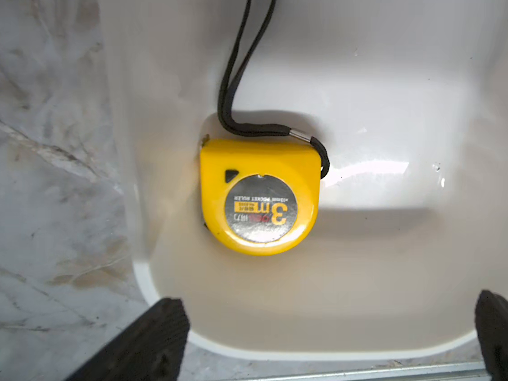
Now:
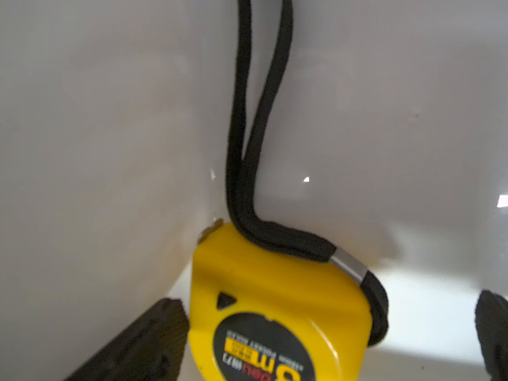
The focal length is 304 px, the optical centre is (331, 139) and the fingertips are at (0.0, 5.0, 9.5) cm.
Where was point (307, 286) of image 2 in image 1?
[280, 149]
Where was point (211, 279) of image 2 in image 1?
[218, 164]
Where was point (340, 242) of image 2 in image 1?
[293, 126]
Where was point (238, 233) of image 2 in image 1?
[227, 133]
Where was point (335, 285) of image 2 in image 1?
[295, 146]
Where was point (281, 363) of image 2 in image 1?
[274, 203]
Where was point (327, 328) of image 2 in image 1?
[298, 168]
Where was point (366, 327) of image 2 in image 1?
[318, 165]
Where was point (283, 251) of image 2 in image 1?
[259, 135]
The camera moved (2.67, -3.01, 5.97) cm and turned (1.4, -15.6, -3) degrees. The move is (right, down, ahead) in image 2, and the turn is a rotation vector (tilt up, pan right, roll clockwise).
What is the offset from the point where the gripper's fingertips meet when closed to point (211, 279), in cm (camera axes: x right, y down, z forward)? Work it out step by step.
In image 1: (218, 164)
Lens distortion: small
With the camera's turn undone = (218, 164) rotated by (-1.4, 15.6, 3) degrees = (304, 166)
Disparity in y = 166 - 279 = -113 px
Pixels from centre = 166 - 139 = 27 px
Depth = (focal length · move down - pixels from centre · move ahead) / disparity = (304 · (-3.01) - 27 · 5.97) / (-113) = (-915.04 - 161.19) / (-113) = -1076.23 / (-113) = 9.5 cm
Right of the camera ≈ -3.8 cm
Down from the camera ≈ 4.1 cm
From the fingertips = (right, down, depth) - fingertips = (-3.8, 4.1, 9.5) - (0.0, 5.0, 9.5) = (-3.8, -0.9, 0.0) cm
Is that point where the fingertips would close? maybe
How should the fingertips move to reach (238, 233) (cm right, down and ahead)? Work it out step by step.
In image 1: (227, 133)
Lens distortion: small
With the camera's turn undone = (227, 133) rotated by (-1.4, 15.6, 3) degrees = (314, 138)
Disparity in y = 138 - 233 = -95 px
Pixels from centre = 138 - 139 = -1 px
Depth = (focal length · move down - pixels from centre · move ahead) / disparity = (304 · (-3.01) - (-1) · 5.97) / (-95) = (-915.04 - (-5.97)) / (-95) = -909.07 / (-95) = 9.6 cm
Right of the camera ≈ -2.9 cm
Down from the camera ≈ 2.7 cm
From the fingertips = (right, down, depth) - fingertips = (-2.9, 2.7, 9.6) - (0.0, 5.0, 9.5) = (-2.9, -2.3, 0.1) cm
Is that point where the fingertips would close? no
